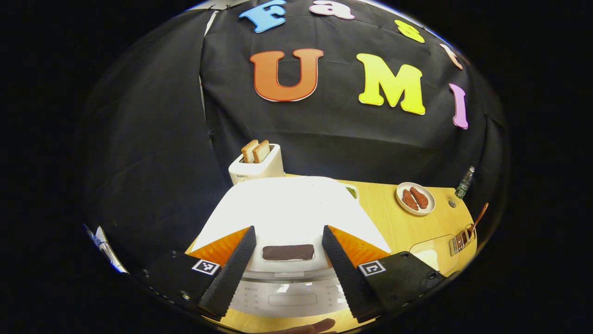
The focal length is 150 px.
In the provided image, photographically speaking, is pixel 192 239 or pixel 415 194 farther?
pixel 192 239

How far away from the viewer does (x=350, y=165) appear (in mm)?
639

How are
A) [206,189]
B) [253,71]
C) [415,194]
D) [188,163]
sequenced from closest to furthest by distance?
[415,194] → [253,71] → [188,163] → [206,189]

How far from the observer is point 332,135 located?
0.579m

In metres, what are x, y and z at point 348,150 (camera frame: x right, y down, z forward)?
(0.225, -0.096, 0.603)

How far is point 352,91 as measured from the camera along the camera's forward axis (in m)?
0.468

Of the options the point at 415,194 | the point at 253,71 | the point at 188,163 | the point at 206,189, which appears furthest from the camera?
the point at 206,189

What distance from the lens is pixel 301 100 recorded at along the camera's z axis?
52.2 cm

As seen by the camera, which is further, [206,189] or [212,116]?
[206,189]

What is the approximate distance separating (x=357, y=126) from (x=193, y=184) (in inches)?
31.48

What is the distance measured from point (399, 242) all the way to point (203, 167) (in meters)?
0.848

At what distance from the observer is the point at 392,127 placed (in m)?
0.505

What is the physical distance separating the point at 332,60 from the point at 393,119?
14.53 inches

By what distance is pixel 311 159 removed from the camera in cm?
65.4

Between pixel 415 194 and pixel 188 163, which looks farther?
pixel 188 163

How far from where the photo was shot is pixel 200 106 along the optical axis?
20.44 inches

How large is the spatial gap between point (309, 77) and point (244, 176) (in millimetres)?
474

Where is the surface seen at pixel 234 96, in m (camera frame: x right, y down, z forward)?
(-0.268, -0.363, 0.531)

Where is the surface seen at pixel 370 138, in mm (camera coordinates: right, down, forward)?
(314, -147, 555)

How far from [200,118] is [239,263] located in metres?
0.699

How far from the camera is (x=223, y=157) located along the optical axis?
0.705 m

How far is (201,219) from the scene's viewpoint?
2.159ft

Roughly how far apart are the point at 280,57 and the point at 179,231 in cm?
104.4
